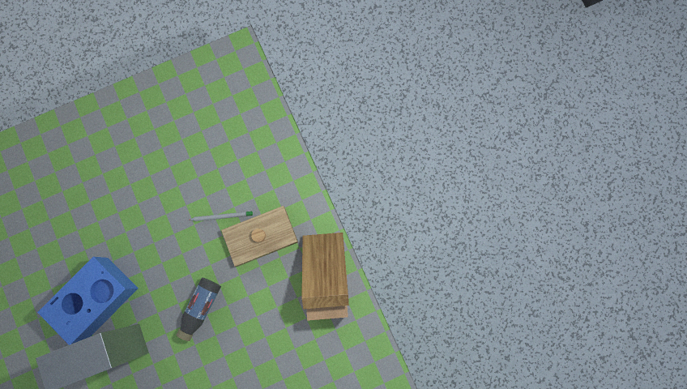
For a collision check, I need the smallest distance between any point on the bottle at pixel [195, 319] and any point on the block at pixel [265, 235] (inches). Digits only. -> 1.9
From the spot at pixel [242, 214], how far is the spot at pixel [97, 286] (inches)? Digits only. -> 12.4
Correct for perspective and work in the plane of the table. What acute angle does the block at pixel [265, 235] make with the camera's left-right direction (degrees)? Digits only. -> 22
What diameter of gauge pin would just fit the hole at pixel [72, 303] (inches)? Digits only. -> 1.6
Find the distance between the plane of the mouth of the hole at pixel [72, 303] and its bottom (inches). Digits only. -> 2.2
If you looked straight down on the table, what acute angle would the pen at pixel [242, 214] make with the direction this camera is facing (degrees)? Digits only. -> 84
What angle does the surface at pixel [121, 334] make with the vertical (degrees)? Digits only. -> 0
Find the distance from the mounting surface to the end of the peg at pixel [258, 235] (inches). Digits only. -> 0.7
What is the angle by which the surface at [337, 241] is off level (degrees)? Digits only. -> 48
